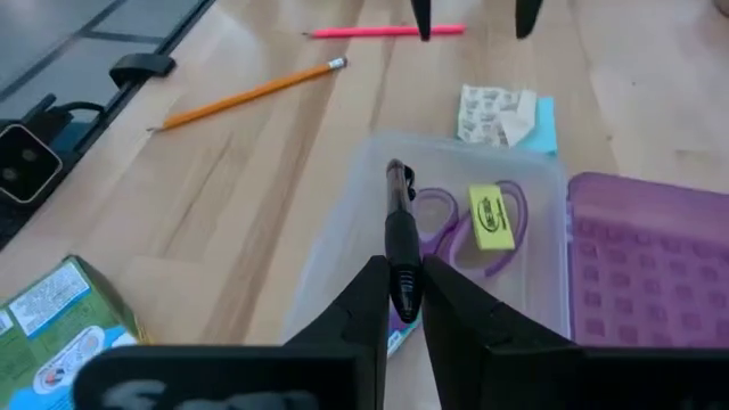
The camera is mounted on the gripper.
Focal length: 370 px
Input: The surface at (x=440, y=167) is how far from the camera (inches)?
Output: 10.6 in
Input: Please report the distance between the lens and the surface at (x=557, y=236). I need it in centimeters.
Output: 22.7 cm
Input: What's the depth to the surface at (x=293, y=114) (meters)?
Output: 0.317 m
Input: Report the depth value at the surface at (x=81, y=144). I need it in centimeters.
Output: 29.6 cm
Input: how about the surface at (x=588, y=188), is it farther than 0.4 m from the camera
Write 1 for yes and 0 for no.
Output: 0
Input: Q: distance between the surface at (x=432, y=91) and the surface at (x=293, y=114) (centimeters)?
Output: 12.6 cm
